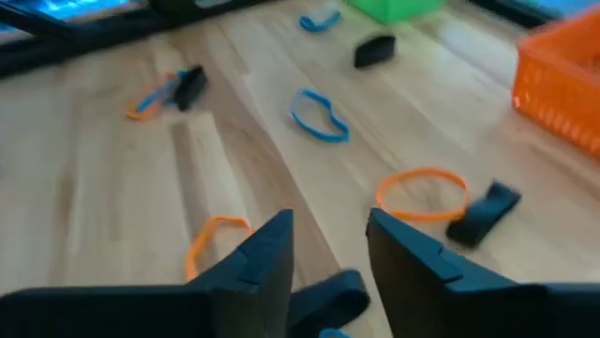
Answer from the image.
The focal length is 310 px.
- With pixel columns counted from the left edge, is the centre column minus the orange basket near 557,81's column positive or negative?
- Negative
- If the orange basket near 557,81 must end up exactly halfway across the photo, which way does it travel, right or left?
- Left
